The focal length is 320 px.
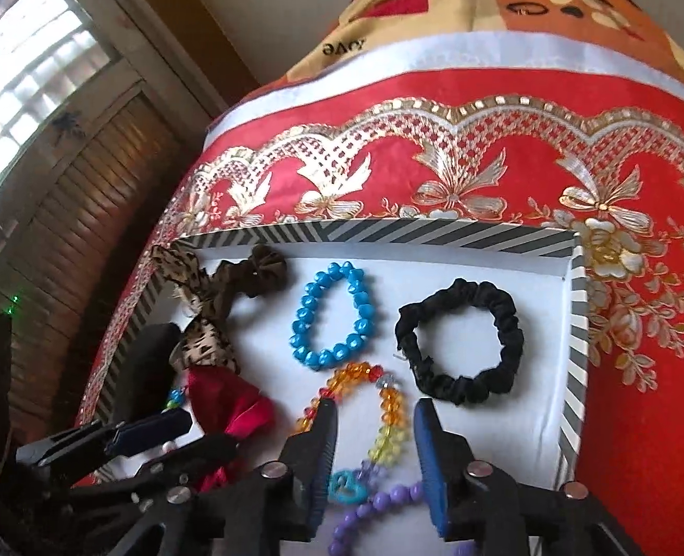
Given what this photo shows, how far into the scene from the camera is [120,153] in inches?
18.43

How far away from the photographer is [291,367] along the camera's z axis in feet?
0.61

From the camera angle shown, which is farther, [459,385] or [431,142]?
[431,142]

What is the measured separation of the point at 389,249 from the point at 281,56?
0.66 metres

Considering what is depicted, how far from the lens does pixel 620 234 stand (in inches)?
5.65

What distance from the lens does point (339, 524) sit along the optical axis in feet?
0.38

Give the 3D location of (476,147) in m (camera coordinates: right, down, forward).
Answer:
(0.097, -0.102, 0.213)

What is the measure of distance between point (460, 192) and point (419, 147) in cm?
5.3

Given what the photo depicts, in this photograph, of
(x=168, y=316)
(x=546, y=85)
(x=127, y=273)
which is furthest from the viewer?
(x=127, y=273)

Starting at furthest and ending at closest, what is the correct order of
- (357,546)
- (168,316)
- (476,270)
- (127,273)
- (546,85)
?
(127,273) > (168,316) > (546,85) > (476,270) > (357,546)

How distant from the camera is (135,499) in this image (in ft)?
0.28

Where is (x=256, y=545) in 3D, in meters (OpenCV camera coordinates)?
(-0.018, 0.051, 0.045)

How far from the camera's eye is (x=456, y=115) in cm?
22.2

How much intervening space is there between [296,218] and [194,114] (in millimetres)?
529

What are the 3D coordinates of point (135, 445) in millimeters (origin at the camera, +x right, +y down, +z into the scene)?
(-129, 93, 146)

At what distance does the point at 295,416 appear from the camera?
0.17 metres

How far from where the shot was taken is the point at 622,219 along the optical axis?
0.15 metres

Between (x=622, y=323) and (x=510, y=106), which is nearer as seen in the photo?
(x=622, y=323)

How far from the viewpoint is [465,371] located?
141 millimetres

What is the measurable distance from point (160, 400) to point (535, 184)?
324 mm

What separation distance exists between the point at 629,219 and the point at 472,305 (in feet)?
0.43

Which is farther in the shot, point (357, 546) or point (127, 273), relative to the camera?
point (127, 273)

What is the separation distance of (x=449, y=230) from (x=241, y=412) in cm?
15.2
